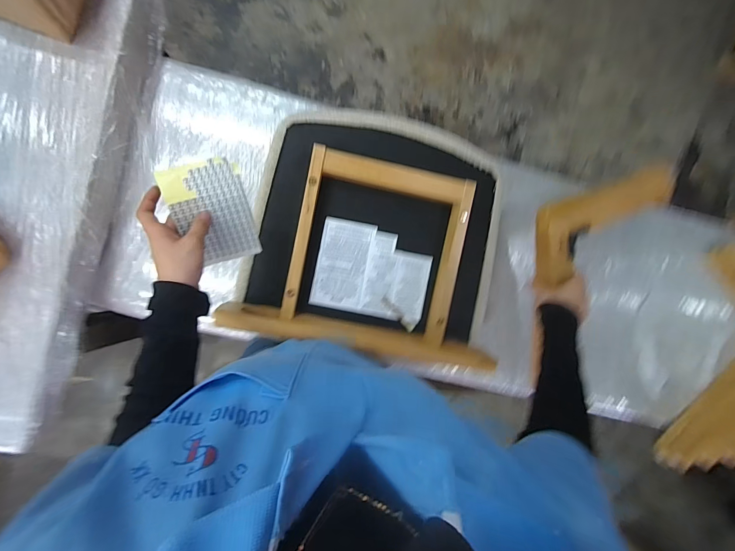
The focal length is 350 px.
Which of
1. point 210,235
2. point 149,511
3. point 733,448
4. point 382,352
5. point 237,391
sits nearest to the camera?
point 149,511

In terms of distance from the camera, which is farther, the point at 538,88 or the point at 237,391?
the point at 538,88

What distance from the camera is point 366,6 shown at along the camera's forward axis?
4.818 feet

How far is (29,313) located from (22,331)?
0.109 feet

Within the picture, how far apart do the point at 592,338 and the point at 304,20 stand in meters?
1.559

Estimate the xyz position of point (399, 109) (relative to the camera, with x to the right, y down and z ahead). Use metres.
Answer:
(0.134, -0.706, 1.486)

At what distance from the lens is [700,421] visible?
90.3 cm

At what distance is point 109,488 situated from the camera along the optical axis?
0.190 metres

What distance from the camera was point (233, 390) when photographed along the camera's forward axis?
0.256 metres

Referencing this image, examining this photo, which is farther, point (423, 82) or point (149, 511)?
point (423, 82)

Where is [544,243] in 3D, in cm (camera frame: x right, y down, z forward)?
(32.3, -5.8, 63.6)

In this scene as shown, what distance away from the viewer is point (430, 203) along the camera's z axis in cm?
63.9

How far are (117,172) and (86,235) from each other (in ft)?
0.453

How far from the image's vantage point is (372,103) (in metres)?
1.477

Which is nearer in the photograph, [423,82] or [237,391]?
[237,391]

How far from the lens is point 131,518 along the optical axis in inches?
7.07

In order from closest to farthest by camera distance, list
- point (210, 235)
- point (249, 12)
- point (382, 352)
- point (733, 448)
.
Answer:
1. point (210, 235)
2. point (382, 352)
3. point (733, 448)
4. point (249, 12)

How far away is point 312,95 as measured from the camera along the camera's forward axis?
1.440 metres

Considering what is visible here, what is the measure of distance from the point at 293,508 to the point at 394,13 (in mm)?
1827

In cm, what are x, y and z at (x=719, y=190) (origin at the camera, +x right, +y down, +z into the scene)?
(173.6, -42.1, 172.5)

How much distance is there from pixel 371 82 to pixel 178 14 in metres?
0.797

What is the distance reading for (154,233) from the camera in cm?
41.1

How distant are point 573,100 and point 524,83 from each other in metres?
0.279
